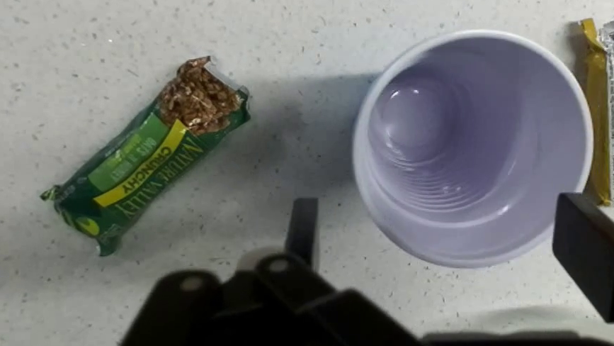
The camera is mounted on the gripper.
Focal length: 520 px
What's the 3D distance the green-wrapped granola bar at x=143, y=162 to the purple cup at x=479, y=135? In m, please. 0.184 m.
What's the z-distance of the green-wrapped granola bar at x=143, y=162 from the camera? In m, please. 0.286 m.
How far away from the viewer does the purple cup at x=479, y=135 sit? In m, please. 0.281 m.
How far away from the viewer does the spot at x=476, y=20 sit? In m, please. 0.301 m.
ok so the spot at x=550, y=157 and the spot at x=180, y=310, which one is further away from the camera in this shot The spot at x=550, y=157.
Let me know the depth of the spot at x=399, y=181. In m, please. 0.293 m.
